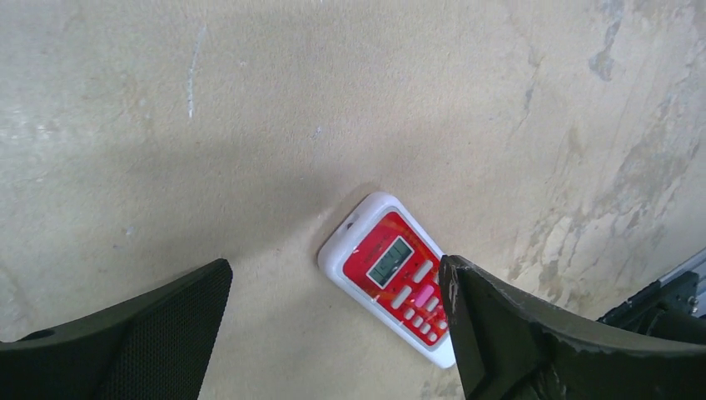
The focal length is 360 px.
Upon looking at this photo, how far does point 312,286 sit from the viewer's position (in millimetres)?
191

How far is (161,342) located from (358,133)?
0.126m

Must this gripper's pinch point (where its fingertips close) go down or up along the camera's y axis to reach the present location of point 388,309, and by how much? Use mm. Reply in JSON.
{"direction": "down", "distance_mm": 35}

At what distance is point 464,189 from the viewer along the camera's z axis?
8.93 inches

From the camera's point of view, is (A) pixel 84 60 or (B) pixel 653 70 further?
(B) pixel 653 70

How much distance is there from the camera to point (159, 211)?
14.8 cm

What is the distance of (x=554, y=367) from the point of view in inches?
2.69

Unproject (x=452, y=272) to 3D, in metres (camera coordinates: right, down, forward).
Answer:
(0.036, 0.026, 0.135)

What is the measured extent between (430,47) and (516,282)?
189 mm

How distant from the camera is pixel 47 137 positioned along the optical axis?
0.125 m

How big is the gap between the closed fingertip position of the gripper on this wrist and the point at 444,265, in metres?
0.044

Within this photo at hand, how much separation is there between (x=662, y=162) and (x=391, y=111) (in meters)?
0.319

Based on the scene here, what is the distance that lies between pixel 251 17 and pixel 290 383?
186mm

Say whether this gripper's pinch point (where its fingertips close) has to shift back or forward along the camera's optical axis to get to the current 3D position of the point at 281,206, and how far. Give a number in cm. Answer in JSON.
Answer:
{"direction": "forward", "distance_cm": 2.4}

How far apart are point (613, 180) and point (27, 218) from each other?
0.388 metres

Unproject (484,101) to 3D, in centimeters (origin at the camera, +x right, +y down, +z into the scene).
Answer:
(7.6, -6.2, 21.7)

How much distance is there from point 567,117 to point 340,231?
7.64 inches

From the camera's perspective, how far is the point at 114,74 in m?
0.130

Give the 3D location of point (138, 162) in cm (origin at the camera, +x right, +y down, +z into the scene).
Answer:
(-8.7, -1.6, 14.0)

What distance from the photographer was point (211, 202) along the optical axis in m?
0.157

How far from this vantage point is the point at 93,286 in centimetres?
14.3

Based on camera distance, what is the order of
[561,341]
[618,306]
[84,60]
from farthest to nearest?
[618,306] > [84,60] > [561,341]

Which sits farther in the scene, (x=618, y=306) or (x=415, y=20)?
(x=618, y=306)

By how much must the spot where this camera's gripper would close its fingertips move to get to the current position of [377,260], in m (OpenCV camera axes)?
(0.018, 0.006, 0.039)

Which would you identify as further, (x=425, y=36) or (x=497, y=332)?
(x=425, y=36)

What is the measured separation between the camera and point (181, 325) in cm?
10.2

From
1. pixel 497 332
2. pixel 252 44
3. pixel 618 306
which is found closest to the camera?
pixel 497 332
